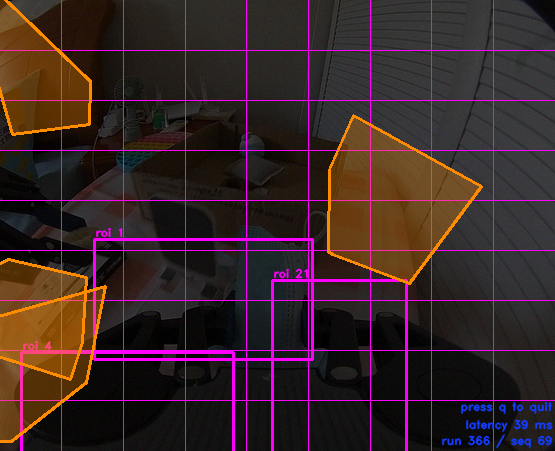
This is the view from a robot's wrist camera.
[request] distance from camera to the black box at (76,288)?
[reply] 21.9 cm
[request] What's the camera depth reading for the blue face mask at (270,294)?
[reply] 11.7 cm
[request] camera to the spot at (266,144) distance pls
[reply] 47.2 cm
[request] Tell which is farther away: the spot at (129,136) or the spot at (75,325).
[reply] the spot at (129,136)
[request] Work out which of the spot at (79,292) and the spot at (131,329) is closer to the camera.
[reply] the spot at (131,329)
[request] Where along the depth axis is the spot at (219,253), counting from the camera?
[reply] 30.4 cm
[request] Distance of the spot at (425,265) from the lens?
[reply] 35.8 cm
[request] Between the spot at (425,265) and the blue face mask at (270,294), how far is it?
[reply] 34.9 cm
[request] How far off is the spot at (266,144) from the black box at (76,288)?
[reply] 39.9 cm
